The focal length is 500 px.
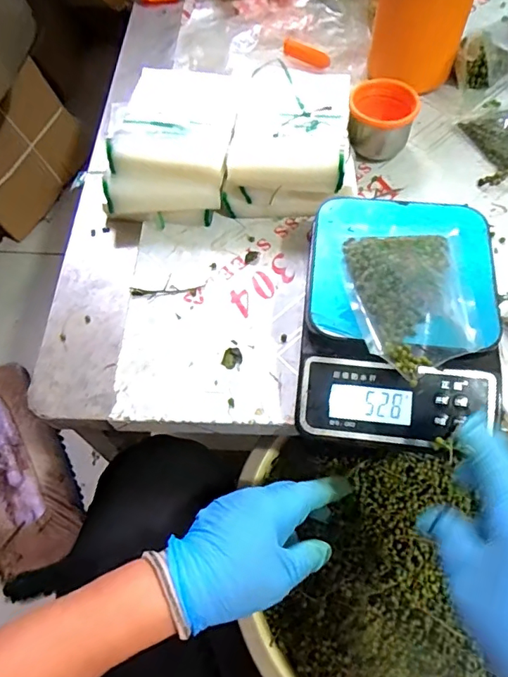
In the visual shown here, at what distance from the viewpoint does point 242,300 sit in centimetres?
45.8

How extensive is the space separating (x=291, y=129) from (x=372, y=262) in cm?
18.7

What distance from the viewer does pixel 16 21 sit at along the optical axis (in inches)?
33.26

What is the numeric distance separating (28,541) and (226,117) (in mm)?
649

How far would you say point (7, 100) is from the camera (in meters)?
0.95

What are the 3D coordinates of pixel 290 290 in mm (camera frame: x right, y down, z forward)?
(34, -44, 465)

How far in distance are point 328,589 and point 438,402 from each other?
7.38 inches

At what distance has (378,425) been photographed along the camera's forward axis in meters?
0.38

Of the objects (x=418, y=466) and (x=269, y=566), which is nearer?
(x=269, y=566)

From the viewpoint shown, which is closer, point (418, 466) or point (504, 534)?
point (504, 534)

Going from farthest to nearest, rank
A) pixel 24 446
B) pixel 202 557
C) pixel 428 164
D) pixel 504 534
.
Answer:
pixel 24 446, pixel 428 164, pixel 202 557, pixel 504 534

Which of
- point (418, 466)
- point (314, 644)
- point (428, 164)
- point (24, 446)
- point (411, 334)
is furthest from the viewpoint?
point (24, 446)

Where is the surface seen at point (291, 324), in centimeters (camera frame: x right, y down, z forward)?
(3.4, -1.2, 44.4)

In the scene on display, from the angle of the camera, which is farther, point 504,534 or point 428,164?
point 428,164

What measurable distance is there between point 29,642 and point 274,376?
243mm

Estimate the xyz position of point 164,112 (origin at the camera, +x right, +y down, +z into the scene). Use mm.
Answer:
(-92, -233, 514)

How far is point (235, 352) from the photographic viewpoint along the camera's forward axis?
1.400 ft

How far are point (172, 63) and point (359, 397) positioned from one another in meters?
0.51

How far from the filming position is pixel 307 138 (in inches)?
18.43

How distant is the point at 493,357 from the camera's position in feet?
1.25

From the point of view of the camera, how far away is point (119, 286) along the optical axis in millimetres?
467

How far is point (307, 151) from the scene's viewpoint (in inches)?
18.15

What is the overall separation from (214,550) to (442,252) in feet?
0.91
